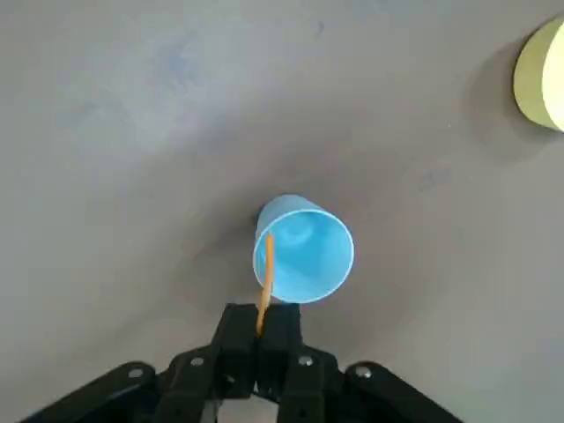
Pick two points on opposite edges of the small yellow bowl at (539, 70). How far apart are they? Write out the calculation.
Actual size ~ 8.3 cm
Edge pixels: (538, 30), (538, 123)
Size in the image = 123 - 30 = 93 px
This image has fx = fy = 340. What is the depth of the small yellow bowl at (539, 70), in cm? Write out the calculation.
Distance = focal length * actual size / size in the image = 340 * 8.3 / 93 = 30.3 cm
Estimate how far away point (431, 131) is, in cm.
33.0
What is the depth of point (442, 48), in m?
0.31
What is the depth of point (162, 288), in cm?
32.3
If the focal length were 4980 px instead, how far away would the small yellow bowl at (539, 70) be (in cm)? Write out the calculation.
Distance = focal length * actual size / size in the image = 4980 * 8.3 / 93 = 444.5 cm
